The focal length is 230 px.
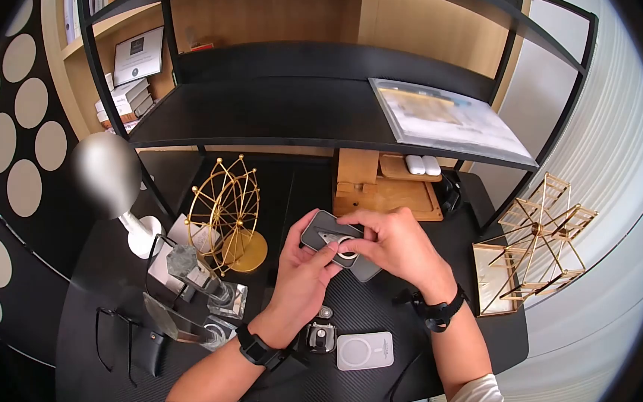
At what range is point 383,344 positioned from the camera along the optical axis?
324mm

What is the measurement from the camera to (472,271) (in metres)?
0.421

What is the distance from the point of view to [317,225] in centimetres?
34.0

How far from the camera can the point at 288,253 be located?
0.313 m

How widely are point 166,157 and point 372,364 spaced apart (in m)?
1.104

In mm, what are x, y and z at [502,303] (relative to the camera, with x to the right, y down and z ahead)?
(409, 234, 355)

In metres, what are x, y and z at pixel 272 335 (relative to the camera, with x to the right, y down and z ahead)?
(-0.061, 0.172, 0.250)

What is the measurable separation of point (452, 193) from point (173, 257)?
613mm

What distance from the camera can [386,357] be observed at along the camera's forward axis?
12.23 inches

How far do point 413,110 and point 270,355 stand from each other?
429 millimetres

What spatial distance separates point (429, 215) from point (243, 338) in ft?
1.561

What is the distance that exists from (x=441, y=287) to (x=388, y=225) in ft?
0.354

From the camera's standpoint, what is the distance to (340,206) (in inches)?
20.43

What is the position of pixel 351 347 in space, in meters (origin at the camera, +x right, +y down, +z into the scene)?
(0.051, 0.245, 0.322)

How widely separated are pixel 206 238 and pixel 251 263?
11.4cm

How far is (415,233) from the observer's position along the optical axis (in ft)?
0.836

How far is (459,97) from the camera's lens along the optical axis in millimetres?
416

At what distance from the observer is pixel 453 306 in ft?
0.780
